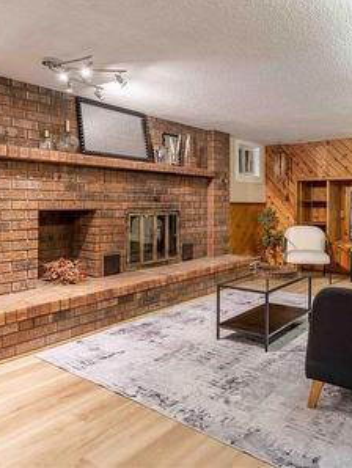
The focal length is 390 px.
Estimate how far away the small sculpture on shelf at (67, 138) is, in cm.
391.2
